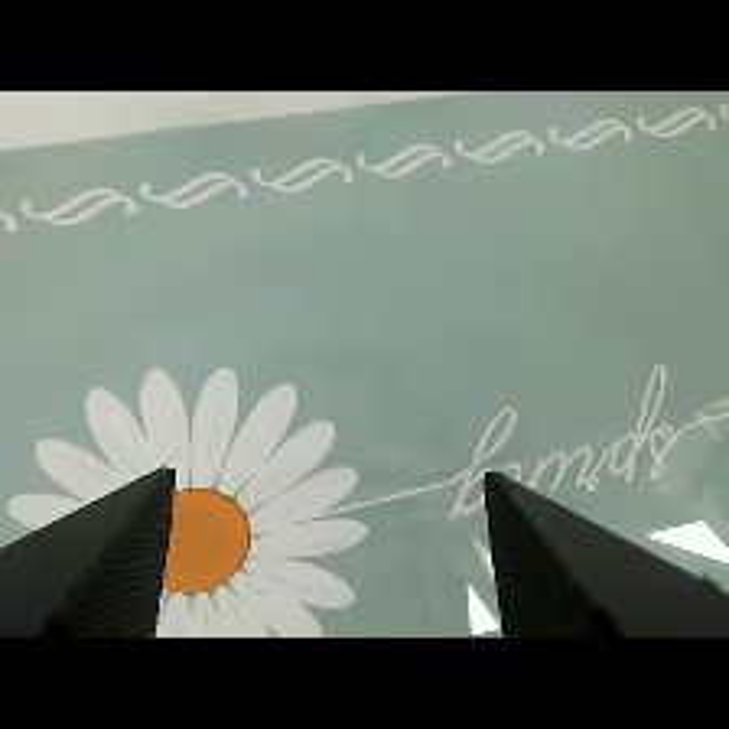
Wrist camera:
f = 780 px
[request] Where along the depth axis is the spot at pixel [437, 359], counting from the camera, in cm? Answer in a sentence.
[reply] The spot at pixel [437, 359] is at a depth of 27.7 centimetres.
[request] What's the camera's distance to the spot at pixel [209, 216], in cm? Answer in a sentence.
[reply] Looking through the camera, the spot at pixel [209, 216] is about 24.6 centimetres away.
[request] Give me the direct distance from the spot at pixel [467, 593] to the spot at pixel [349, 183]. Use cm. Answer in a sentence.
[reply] A string stretched from the spot at pixel [467, 593] to the spot at pixel [349, 183] would measure 15.9 centimetres.
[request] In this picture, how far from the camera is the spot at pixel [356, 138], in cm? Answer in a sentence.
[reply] The distance between the lens and the spot at pixel [356, 138] is 25.4 centimetres.
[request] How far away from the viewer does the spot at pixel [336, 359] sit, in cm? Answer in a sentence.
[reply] Measured from the camera, the spot at pixel [336, 359] is 26.7 centimetres away.
